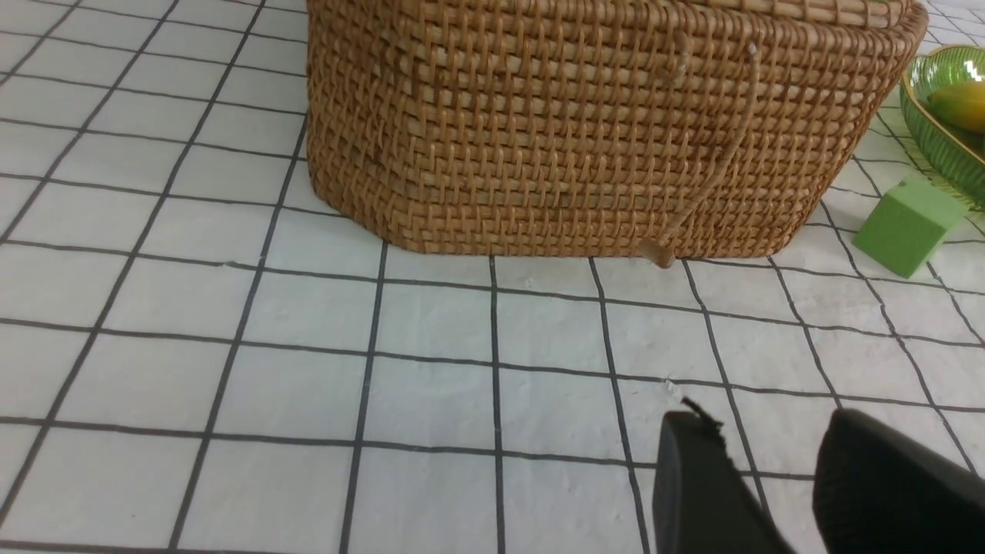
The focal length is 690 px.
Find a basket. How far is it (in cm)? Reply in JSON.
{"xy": [584, 131], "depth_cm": 28.1}
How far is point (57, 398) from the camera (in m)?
0.239
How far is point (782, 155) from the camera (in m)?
0.309
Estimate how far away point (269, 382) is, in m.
0.258
